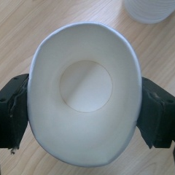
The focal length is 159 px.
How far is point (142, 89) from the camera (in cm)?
8.7
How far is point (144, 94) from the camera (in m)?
0.084
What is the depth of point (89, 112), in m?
0.148
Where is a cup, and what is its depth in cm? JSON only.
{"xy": [84, 106], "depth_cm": 15.2}
